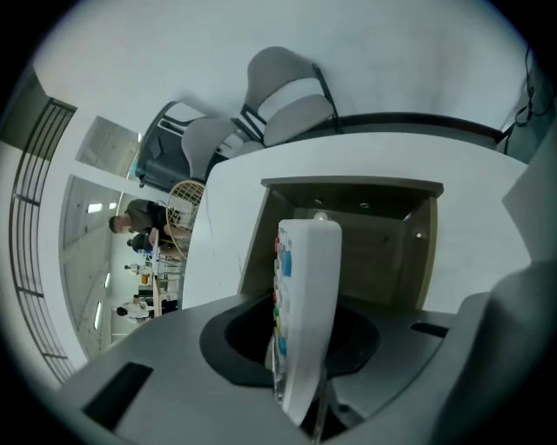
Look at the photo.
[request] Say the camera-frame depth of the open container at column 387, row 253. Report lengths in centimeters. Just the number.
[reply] 8.4
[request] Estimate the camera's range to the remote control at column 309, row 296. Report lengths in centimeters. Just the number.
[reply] 4.9
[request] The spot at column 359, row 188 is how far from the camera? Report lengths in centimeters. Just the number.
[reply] 6.7
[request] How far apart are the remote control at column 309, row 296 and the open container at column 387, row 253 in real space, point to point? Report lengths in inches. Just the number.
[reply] 3.1
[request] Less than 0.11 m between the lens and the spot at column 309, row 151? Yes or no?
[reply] no
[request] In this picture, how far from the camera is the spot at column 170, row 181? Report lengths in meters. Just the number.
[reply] 0.901
